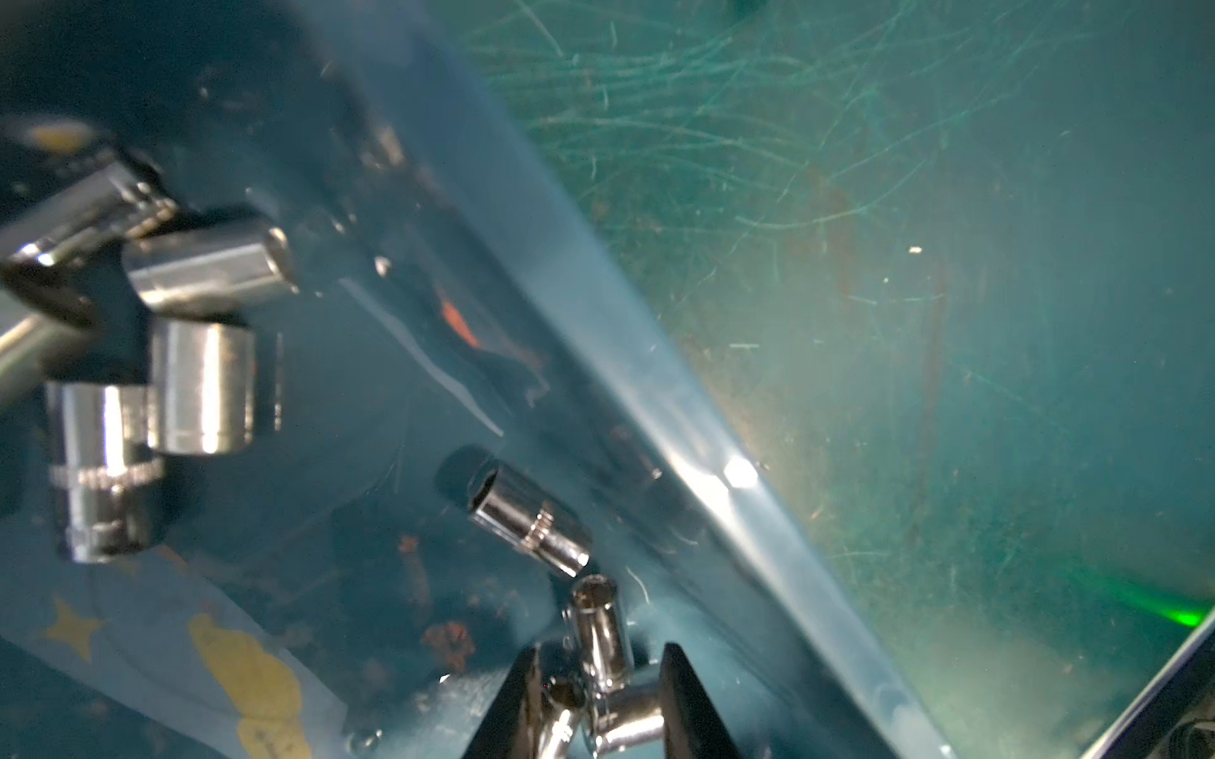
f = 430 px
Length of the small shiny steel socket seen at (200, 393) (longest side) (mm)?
about 19mm
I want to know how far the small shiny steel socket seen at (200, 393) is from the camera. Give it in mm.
about 65mm
